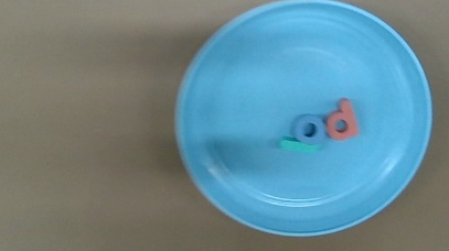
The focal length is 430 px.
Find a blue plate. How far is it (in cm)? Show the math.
Position in the image: (243, 57)
Endpoints: (174, 117), (431, 117)
Apparent size = 431 - 174 = 257 px
True size ≈ 20.1 cm
Distance from the camera = focal length * true size / apparent size = 430 * 20.1 / 257 = 33.6 cm
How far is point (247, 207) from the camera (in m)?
0.366
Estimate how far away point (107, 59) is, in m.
0.357
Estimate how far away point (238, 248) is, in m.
0.401
